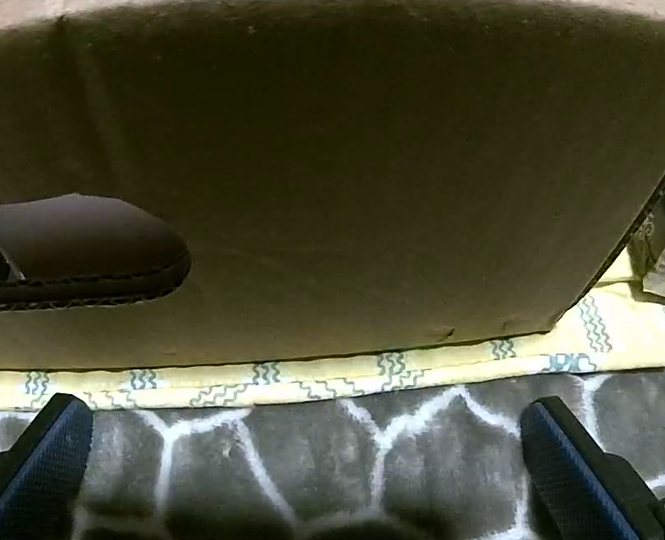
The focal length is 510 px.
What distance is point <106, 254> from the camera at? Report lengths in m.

0.080 m

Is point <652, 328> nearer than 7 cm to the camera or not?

no

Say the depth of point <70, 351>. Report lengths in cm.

10.2 cm

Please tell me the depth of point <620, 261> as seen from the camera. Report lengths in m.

0.131 m

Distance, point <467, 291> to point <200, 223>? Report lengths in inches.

2.1 in

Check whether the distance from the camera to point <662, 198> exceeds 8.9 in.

no

